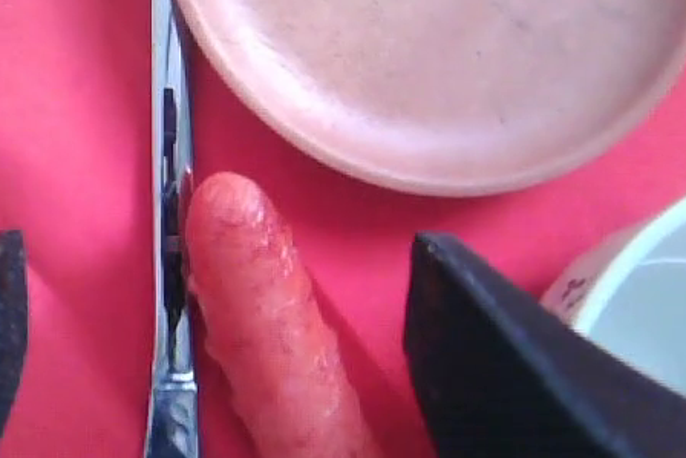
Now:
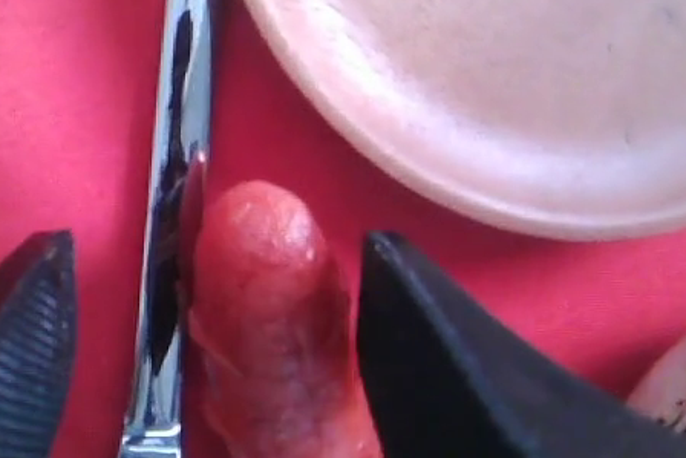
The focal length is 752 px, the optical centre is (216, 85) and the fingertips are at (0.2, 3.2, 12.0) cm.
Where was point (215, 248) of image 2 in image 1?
[196, 221]
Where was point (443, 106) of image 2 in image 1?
[357, 109]
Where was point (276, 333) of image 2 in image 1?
[244, 275]
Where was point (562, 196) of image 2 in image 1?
[452, 165]
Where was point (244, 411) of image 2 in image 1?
[229, 338]
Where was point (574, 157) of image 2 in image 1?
[460, 136]
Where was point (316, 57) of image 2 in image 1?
[257, 82]
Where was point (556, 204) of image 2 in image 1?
[448, 171]
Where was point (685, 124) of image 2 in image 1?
[545, 103]
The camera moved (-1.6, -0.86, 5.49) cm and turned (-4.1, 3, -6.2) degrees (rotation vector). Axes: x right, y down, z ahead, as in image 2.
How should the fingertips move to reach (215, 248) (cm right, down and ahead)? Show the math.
Match in image 1: (196, 221)
Lens distortion: small
With the camera's turn undone = (196, 221) rotated by (4.1, -3, 6.2) degrees = (145, 161)
Disparity in y = 161 - 248 = -87 px
Pixels from centre = 161 - 85 = 76 px
Depth = (focal length · move down - pixels from centre · move ahead) / disparity = (752 · (-0.86) - 76 · 5.49) / (-87) = (-646.72 - 417.24) / (-87) = -1063.96 / (-87) = 12.2 cm
Right of the camera = (x - centre x) · depth / focal length = (215 - 216) · 12.2 / 752 = 0.0 cm
Down from the camera = (y - centre y) · depth / focal length = (248 - 85) · 12.2 / 752 = 2.6 cm
Offset = (right, down, depth) - fingertips = (0.0, 2.6, 12.2) - (0.2, 3.2, 12.0) = (-0.2, -0.6, 0.2) cm
If I closed now, would that point be between the fingertips? yes
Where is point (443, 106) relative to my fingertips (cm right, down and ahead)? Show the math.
Match in image 1: (357, 109)
Lens distortion: small
With the camera's turn undone = (357, 109) rotated by (4.1, -3, 6.2) degrees = (316, 68)
Disparity in x = 316 - 443 = -127 px
Pixels from centre = 316 - 216 = 100 px
Depth = (focal length · move right - pixels from centre · move ahead) / disparity = (752 · (-1.6) - 100 · 5.49) / (-127) = (-1203.2 - 549) / (-127) = -1752.2 / (-127) = 13.8 cm
Right of the camera = (x - centre x) · depth / focal length = (443 - 216) · 13.8 / 752 = 4.2 cm
Down from the camera = (y - centre y) · depth / focal length = (106 - 85) · 13.8 / 752 = 0.4 cm
Offset = (right, down, depth) - fingertips = (4.2, 0.4, 13.8) - (0.2, 3.2, 12.0) = (4.0, -2.8, 1.8) cm
If I closed now, would that point be between the fingertips? no
